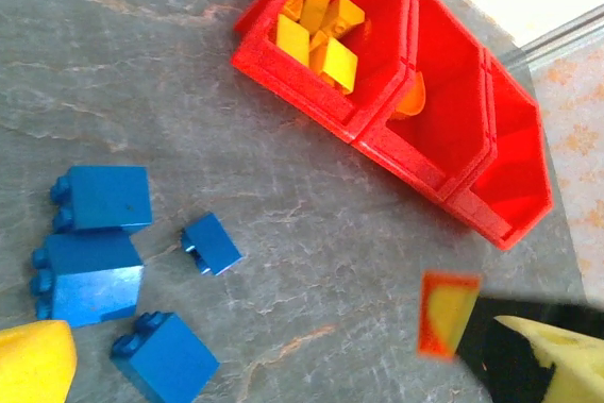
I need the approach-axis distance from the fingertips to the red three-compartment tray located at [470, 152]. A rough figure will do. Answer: 0.29 m.
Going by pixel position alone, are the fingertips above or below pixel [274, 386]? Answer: Above.
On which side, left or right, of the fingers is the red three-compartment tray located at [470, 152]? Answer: Right.
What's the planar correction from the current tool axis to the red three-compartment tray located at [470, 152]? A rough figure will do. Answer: 0.18 m to the right; 0.07 m down.
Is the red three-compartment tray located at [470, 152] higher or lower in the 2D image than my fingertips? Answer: Higher.
